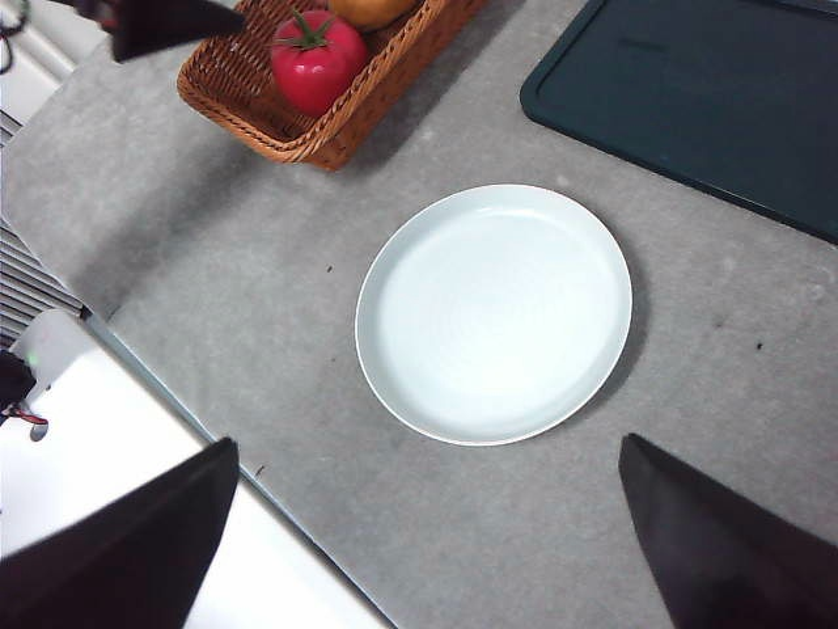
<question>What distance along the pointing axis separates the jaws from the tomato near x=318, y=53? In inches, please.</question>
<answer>15.8 in</answer>
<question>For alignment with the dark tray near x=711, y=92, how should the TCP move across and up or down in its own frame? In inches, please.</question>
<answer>7.6 in right, 2.6 in up</answer>
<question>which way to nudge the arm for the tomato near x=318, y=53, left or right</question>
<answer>left</answer>
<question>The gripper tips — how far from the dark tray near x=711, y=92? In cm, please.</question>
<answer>38.6 cm</answer>
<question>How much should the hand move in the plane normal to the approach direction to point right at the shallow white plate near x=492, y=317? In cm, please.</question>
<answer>4.2 cm right, 7.5 cm down</answer>
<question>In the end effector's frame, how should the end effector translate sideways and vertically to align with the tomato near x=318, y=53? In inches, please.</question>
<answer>3.4 in left, 3.7 in up</answer>
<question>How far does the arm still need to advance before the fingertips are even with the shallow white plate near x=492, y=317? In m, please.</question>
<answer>0.264 m</answer>
